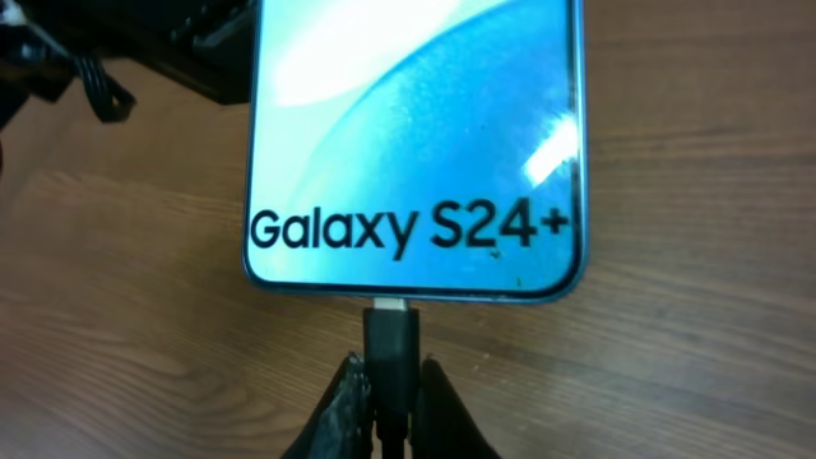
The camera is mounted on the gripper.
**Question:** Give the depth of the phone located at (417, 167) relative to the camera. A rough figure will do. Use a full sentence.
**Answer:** The photo places the phone located at (417, 167) at a depth of 0.08 m.

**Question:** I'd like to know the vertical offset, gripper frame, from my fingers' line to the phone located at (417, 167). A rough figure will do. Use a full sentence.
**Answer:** The gripper's vertical error to the phone located at (417, 167), expressed in its own frame, is 0.05 m up.

